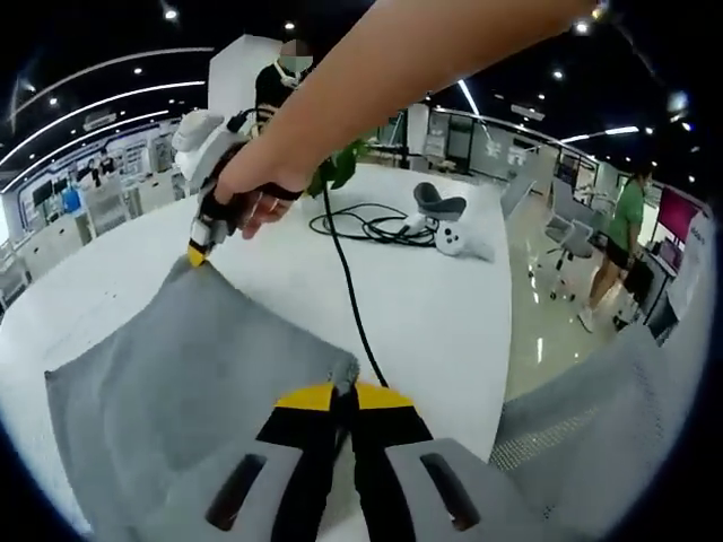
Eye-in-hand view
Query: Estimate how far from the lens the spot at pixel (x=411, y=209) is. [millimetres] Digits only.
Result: 723
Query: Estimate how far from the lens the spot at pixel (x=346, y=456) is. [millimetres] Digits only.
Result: 154
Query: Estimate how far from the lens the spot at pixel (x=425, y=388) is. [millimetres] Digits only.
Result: 221
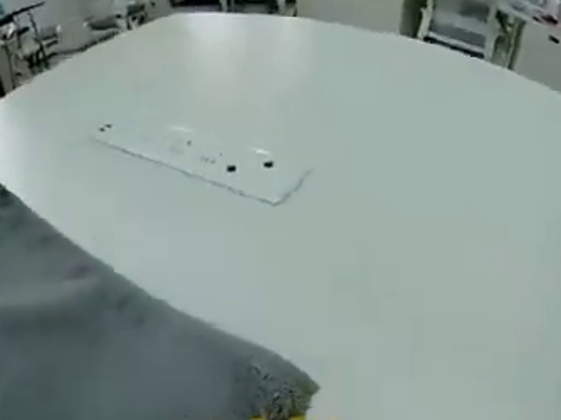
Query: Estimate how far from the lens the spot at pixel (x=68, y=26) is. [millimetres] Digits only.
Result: 2484
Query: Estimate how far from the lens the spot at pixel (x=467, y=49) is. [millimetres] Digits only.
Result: 1856
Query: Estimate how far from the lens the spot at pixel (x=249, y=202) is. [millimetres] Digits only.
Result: 284
